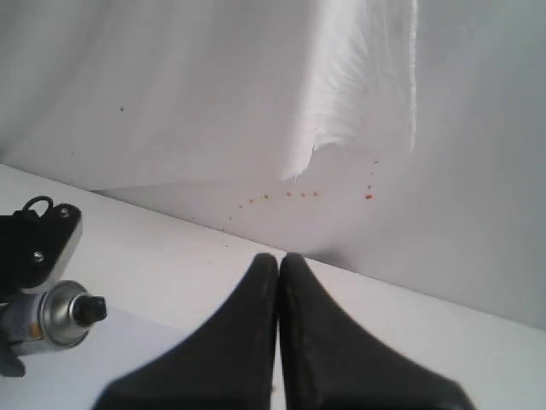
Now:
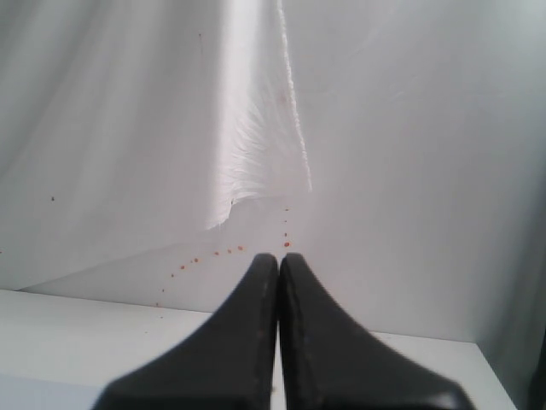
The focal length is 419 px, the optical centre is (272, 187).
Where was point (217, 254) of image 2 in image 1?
[289, 194]
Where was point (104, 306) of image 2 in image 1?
[172, 223]
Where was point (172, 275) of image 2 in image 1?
[240, 206]
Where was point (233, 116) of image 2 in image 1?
[330, 45]
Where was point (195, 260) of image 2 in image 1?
[265, 196]
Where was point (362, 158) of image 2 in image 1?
[488, 117]
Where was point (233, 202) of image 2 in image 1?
[314, 148]
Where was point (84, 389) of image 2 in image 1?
[146, 323]
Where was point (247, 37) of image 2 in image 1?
out of view
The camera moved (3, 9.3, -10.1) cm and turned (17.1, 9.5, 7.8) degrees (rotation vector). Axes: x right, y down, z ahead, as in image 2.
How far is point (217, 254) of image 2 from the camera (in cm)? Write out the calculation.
Match in image 1: (289, 194)
Lens distortion: small
Corrected for the turn = (289, 194) rotated by (-17.1, -9.5, -7.8) degrees = (228, 326)
Disparity in y = 326 − 254 = 72 px
Pixels from centre = 326 − 187 = 139 px
Depth = (focal length × move down − pixels from centre × move ahead) ÷ disparity = (419 × 9.3 − 139 × (-10.1)) ÷ 72 = (3896.7 − (-1403.9)) ÷ 72 = 5300.6 ÷ 72 = 73.6 cm
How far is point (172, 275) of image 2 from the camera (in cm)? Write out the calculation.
Match in image 1: (240, 206)
Lens distortion: small
Corrected for the turn = (240, 206) rotated by (-17.1, -9.5, -7.8) degrees = (176, 349)
Disparity in y = 349 − 275 = 74 px
Pixels from centre = 349 − 187 = 162 px
Depth = (focal length × move down − pixels from centre × move ahead) ÷ disparity = (419 × 9.3 − 162 × (-10.1)) ÷ 74 = (3896.7 − (-1636.2)) ÷ 74 = 5532.9 ÷ 74 = 74.8 cm
